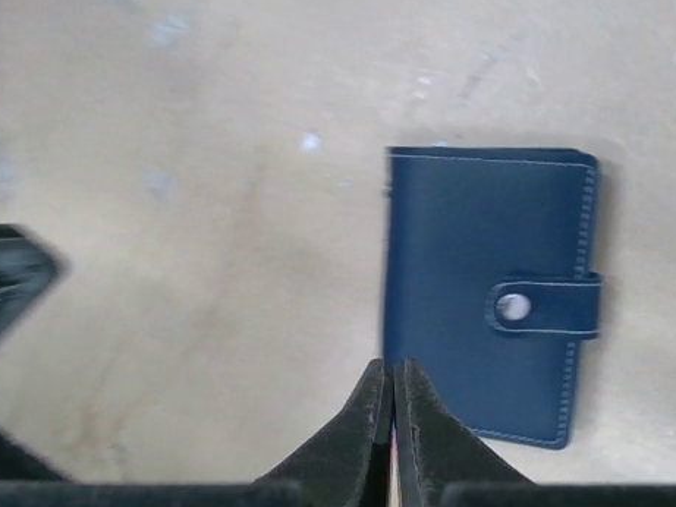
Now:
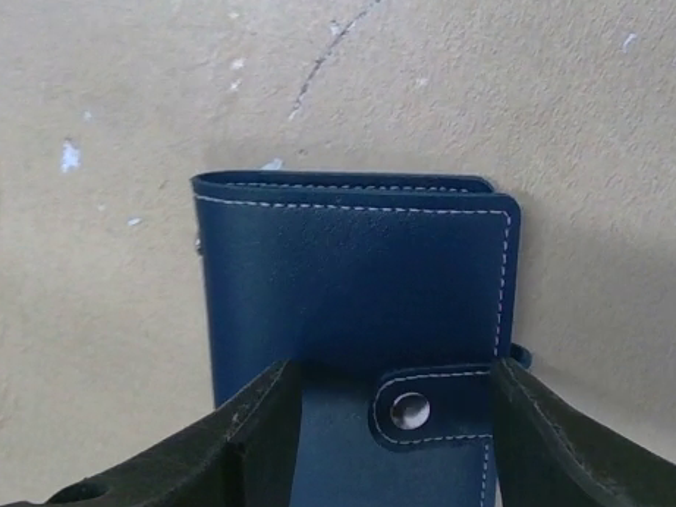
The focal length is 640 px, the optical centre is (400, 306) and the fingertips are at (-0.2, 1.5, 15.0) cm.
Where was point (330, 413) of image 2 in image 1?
[461, 310]
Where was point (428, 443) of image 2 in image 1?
[526, 333]
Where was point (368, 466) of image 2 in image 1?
[484, 349]
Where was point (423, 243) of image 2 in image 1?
[533, 188]
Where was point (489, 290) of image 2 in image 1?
[574, 221]
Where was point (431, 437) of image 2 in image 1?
[529, 328]
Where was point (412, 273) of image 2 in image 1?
[525, 206]
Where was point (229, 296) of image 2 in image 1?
[403, 222]
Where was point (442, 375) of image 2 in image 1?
[539, 283]
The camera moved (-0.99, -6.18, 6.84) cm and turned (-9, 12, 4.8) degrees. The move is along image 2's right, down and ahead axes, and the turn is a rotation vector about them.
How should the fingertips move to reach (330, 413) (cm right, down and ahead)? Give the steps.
Same point in image 1: (461, 310)
Lens distortion: small
Corrected for the turn = (461, 310) rotated by (9, -12, -4.8) degrees = (322, 209)
Shift in y = 209 - 413 = -204 px
Pixels from centre = 209 - 306 = -97 px
Depth = (focal length · move down - pixels from centre · move ahead) / shift = (640 · (-6.18) - (-97) · 6.84) / (-204) = (-3955.2 - (-663.48)) / (-204) = -3291.72 / (-204) = 16.1 cm
Right of the camera = (x - centre x) · depth / focal length = (330 - 400) · 16.1 / 640 = -1.8 cm
Down from the camera = (y - centre y) · depth / focal length = (413 - 306) · 16.1 / 640 = 2.7 cm
From the fingertips = (right, down, depth) - fingertips = (-1.8, 2.7, 16.1) - (-0.2, 1.5, 15.0) = (-1.6, 1.2, 1.1) cm
Would the fingertips close on that exact spot? maybe
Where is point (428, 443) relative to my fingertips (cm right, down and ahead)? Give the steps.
Same point in image 1: (526, 333)
Lens distortion: small
Corrected for the turn = (526, 333) rotated by (9, -12, -4.8) degrees = (388, 227)
Shift in y = 227 - 443 = -216 px
Pixels from centre = 227 - 306 = -79 px
Depth = (focal length · move down - pixels from centre · move ahead) / shift = (640 · (-6.18) - (-79) · 6.84) / (-216) = (-3955.2 - (-540.36)) / (-216) = -3414.84 / (-216) = 15.8 cm
Right of the camera = (x - centre x) · depth / focal length = (428 - 400) · 15.8 / 640 = 0.7 cm
Down from the camera = (y - centre y) · depth / focal length = (443 - 306) · 15.8 / 640 = 3.4 cm
From the fingertips = (right, down, depth) - fingertips = (0.7, 3.4, 15.8) - (-0.2, 1.5, 15.0) = (0.9, 1.9, 0.8) cm
Would the fingertips close on that exact spot? no
